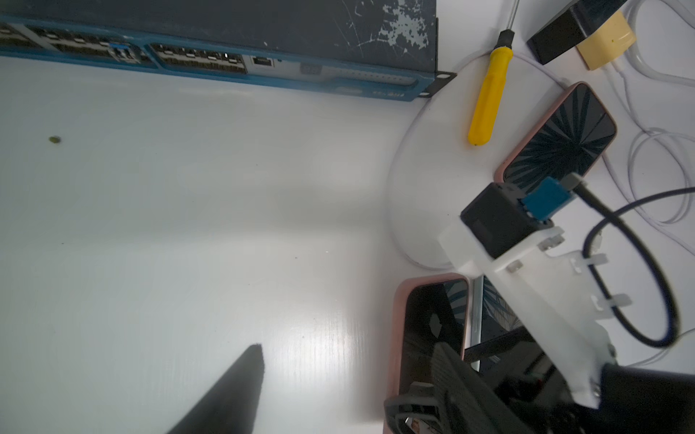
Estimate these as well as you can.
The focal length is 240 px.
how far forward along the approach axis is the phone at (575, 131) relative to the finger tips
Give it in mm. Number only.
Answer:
205
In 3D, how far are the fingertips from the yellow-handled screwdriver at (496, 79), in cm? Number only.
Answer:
26.6
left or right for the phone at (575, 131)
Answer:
right
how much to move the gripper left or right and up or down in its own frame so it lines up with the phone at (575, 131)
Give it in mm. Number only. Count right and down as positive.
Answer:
243, -46
